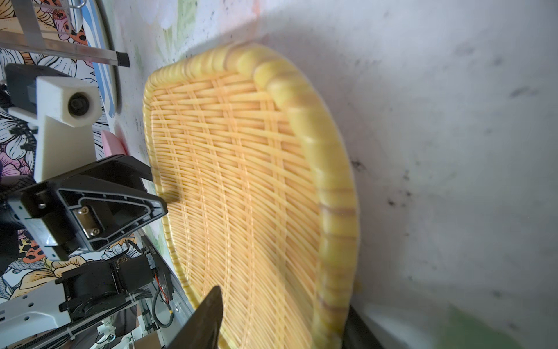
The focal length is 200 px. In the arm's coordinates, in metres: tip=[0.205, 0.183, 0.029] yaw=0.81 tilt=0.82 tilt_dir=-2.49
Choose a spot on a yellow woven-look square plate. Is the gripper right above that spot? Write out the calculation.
Yellow woven-look square plate: at (252, 175)
Where the gripper would land: (285, 285)
Gap right in the image ≈ -0.026 m
Gap up in the image ≈ 0.049 m
Image right, in the arm's axes = (cos(yaw), sin(yaw)) = (cos(0.81), sin(0.81)) = (0.689, 0.724)
Image up, in the arm's axes = (-sin(yaw), cos(yaw)) = (-0.724, 0.689)
Move = gap right · image right + gap up · image up = -0.026 · (0.689, 0.724) + 0.049 · (-0.724, 0.689) = (-0.053, 0.015) m
Goal = tip + move = (0.205, 0.183) + (-0.053, 0.015) = (0.152, 0.198) m
Distance to move = √((-0.053)² + 0.015²) = 0.055 m
Lined up (within 0.02 m)? 0.055 ≥ 0.02, so no
